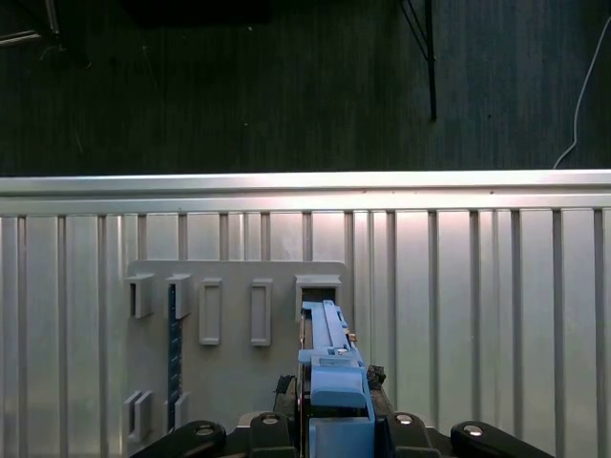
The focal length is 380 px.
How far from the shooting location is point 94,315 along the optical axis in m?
0.360

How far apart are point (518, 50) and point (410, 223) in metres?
1.171

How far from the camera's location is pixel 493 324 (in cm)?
35.7

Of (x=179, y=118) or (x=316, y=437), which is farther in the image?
(x=179, y=118)

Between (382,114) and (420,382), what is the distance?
98.4 centimetres

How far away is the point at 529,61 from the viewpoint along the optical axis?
1.194 m

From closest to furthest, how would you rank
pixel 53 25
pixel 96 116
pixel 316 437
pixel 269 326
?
pixel 316 437 < pixel 269 326 < pixel 53 25 < pixel 96 116

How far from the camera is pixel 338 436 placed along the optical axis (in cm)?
10.6

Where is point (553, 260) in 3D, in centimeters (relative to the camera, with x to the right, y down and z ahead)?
(23.6, 2.6, 35.7)

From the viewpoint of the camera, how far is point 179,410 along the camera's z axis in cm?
33.3

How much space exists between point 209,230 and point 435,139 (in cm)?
100.7

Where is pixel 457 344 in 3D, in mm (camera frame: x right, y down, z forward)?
(145, 106, 357)

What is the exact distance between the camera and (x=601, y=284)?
13.99 inches

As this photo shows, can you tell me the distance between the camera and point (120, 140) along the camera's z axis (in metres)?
1.187

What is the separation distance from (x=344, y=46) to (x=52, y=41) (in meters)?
0.846

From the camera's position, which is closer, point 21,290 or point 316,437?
point 316,437

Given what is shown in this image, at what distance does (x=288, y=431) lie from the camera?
0.321 feet

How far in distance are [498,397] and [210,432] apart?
35.1 cm

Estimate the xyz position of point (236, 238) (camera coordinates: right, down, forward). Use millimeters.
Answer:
(-66, 5, 360)

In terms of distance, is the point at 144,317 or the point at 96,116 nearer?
the point at 144,317

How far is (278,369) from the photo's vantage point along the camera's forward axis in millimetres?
350

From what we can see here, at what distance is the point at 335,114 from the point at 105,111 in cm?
73.0

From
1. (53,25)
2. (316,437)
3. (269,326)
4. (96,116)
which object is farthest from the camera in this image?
(96,116)
